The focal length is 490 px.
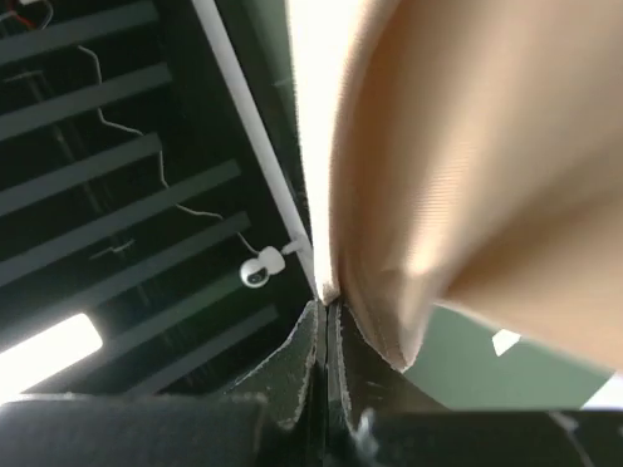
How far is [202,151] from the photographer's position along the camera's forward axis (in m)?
1.611

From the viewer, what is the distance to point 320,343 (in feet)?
0.348

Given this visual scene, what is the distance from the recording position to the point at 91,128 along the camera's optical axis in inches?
61.06

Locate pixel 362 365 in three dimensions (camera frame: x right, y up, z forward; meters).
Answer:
(0.010, -0.025, 0.092)

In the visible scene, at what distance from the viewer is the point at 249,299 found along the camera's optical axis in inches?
62.73

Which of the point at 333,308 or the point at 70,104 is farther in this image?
the point at 70,104

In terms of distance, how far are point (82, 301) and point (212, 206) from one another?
0.471 meters

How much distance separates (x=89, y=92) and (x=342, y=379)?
167.7 cm

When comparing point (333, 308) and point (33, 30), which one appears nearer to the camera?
point (333, 308)

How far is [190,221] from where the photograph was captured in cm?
156.7

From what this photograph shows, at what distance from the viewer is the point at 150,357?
1.476m

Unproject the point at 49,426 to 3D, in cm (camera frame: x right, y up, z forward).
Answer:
(-1.8, -1.3, 3.3)

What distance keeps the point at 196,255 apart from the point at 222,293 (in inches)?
5.64

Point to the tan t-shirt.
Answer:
[516, 133]

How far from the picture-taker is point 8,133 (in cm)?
144.9

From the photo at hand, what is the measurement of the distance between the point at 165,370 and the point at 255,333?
295 mm

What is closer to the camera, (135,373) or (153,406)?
(153,406)

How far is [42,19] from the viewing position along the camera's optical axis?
1.536 meters
